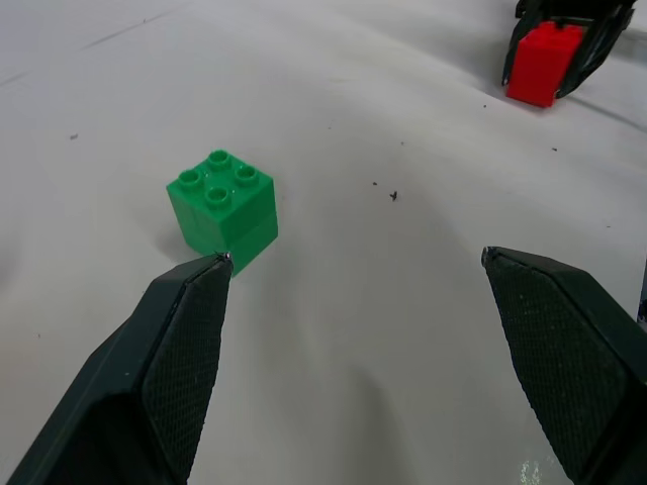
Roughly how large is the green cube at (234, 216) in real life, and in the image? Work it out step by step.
True size ≈ 5.0 cm
Edge pixels: (190, 168), (264, 248)
Size in pixels = √((264 − 190)² + (248 − 168)²) = 109 px
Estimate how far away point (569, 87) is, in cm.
25.9
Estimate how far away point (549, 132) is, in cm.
26.2
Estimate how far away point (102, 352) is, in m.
0.06
